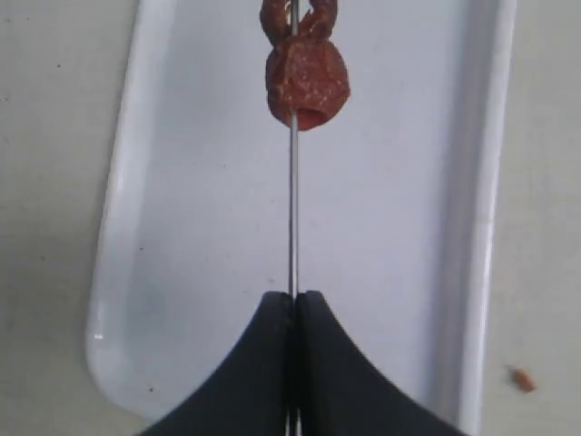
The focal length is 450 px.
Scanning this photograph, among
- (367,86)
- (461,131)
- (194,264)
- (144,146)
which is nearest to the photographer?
(461,131)

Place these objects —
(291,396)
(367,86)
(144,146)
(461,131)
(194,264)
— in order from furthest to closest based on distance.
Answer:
(144,146) > (194,264) > (367,86) > (461,131) > (291,396)

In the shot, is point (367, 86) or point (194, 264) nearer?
point (367, 86)

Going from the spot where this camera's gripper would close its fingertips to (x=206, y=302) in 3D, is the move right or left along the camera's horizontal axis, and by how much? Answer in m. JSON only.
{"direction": "left", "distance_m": 0.043}

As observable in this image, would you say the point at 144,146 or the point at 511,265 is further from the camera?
the point at 144,146

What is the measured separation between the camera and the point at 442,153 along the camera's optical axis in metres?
0.185

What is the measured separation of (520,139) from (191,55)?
0.563 ft

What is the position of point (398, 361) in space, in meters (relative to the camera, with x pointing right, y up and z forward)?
(0.044, -0.065, 0.182)

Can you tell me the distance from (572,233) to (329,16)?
0.387 feet

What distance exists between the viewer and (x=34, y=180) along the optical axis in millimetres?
295

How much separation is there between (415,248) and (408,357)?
0.143 ft

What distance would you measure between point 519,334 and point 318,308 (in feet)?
0.336

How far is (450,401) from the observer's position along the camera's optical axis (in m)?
0.168

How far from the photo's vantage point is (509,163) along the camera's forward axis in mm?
175

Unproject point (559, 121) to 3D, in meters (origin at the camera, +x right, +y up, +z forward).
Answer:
(0.102, 0.030, 0.170)

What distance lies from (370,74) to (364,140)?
0.030 metres

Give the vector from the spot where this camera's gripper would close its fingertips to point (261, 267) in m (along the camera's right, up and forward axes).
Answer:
(-0.015, 0.001, 0.094)

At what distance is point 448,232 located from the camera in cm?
17.9

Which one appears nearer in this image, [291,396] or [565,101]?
[291,396]

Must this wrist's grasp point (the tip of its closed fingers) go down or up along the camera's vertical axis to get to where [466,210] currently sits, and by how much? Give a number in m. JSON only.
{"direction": "up", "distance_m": 0.030}

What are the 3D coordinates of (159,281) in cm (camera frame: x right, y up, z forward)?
(-6.9, -4.3, 23.9)

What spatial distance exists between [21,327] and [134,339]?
96 mm

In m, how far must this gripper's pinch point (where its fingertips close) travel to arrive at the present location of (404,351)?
0.081

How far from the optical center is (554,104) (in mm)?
171

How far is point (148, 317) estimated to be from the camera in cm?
23.9

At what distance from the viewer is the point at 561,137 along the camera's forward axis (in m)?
0.169

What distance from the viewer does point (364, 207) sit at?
19.6cm
